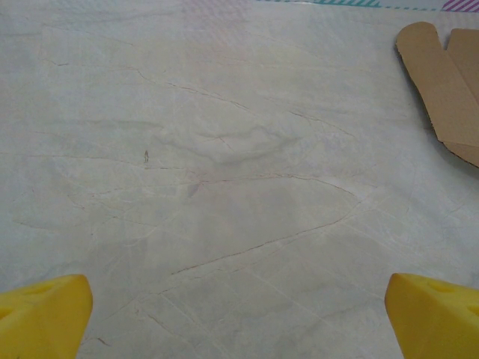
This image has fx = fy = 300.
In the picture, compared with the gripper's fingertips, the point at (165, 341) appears lower.
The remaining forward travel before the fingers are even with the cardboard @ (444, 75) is 21.4cm.
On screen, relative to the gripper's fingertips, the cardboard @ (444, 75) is higher.
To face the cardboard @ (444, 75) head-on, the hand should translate 19.2cm to the right and 4.2cm up.
